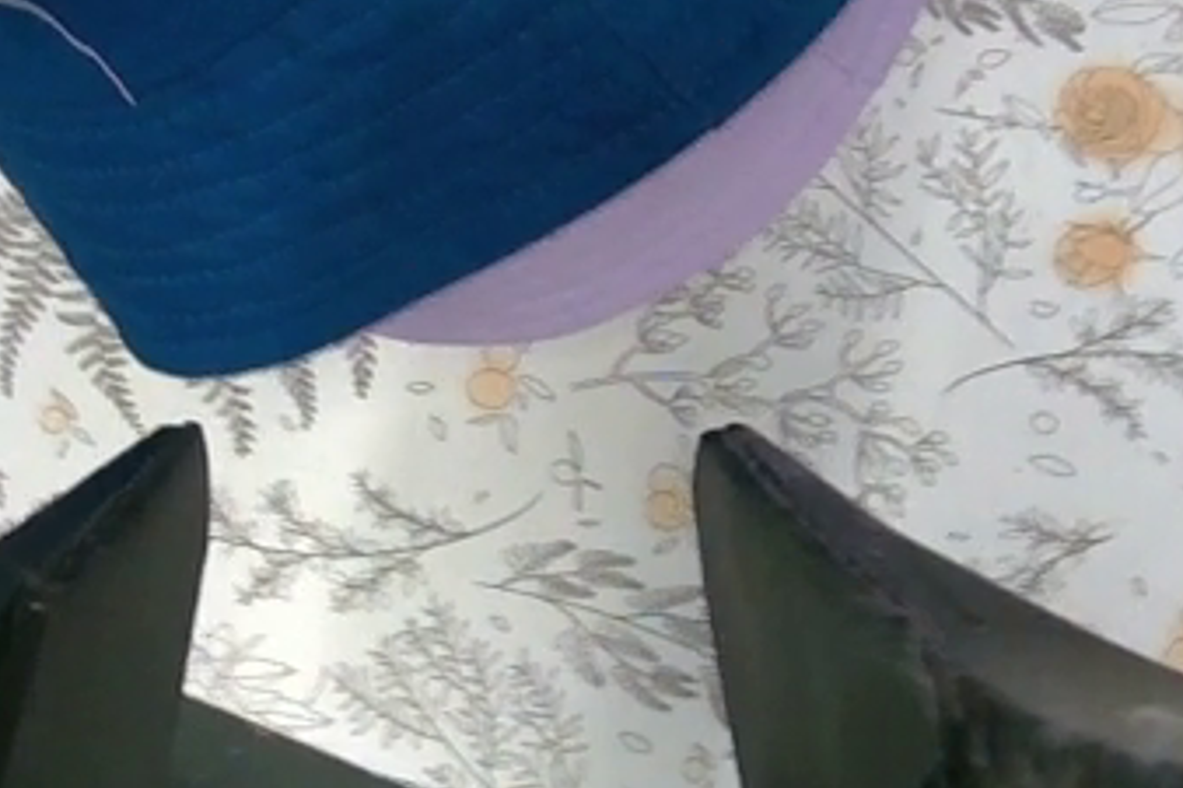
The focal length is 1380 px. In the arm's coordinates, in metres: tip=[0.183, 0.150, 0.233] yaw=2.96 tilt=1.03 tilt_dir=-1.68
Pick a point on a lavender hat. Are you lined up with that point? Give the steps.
Lavender hat: at (726, 183)
Going straight down, the gripper lands at: (558, 479)
Gap right in the image: about 0.040 m
Gap up in the image: about 0.057 m
Image right, in the arm's axes = (cos(yaw), sin(yaw)) = (cos(2.96), sin(2.96)) = (-0.984, 0.181)
Image up, in the arm's axes = (-sin(yaw), cos(yaw)) = (-0.181, -0.984)
Move = gap right * image right + gap up * image up = 0.040 * (-0.984, 0.181) + 0.057 * (-0.181, -0.984) = (-0.050, -0.049) m
New position = tip + move = (0.183, 0.150) + (-0.050, -0.049) = (0.133, 0.101) m
Distance to move = sqrt((-0.050)^2 + (-0.049)^2) = 0.070 m
Lined up (within 0.02 m)? 0.070 >= 0.02, so no
